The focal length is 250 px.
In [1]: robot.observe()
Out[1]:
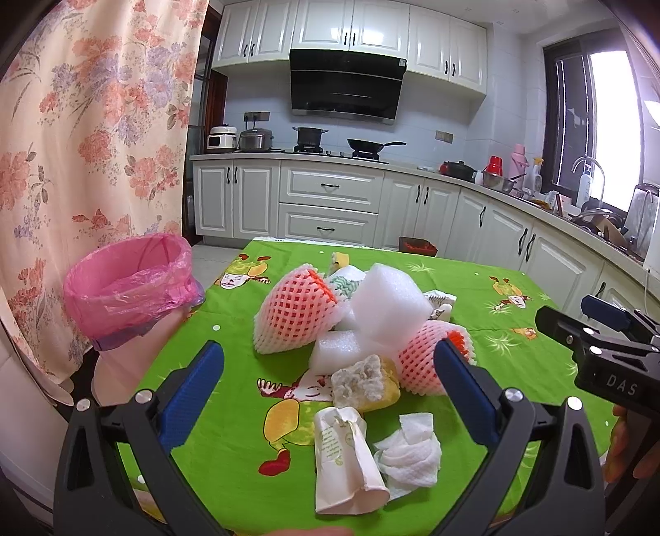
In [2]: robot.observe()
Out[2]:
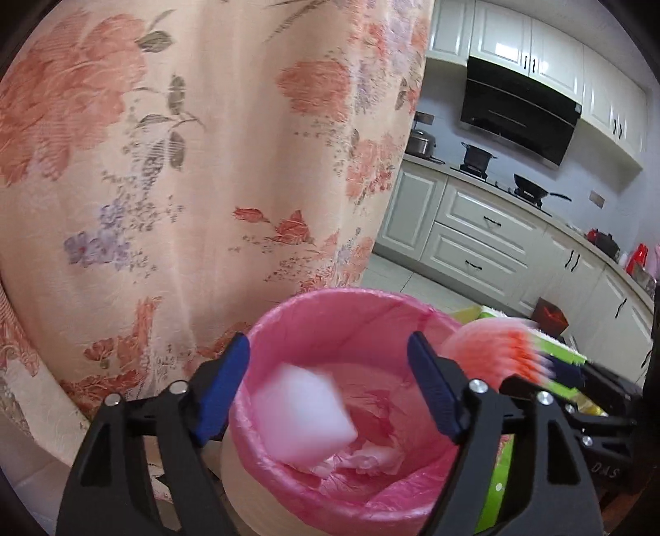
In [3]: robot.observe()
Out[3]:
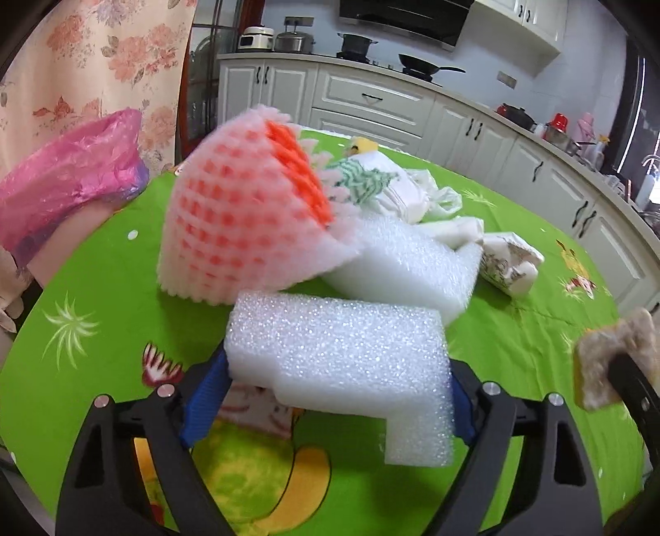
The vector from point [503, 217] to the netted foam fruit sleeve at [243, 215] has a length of 15 inches.
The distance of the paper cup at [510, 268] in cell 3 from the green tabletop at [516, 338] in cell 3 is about 2 inches.
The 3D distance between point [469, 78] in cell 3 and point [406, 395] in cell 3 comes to 89 inches.
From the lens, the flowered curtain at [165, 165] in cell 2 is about 6 inches away.
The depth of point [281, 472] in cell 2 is 4 inches.
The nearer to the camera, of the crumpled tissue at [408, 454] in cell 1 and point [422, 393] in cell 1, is the crumpled tissue at [408, 454] in cell 1.
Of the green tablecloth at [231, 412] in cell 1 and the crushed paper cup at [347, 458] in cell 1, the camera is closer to the crushed paper cup.
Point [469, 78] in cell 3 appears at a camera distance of 52 inches.
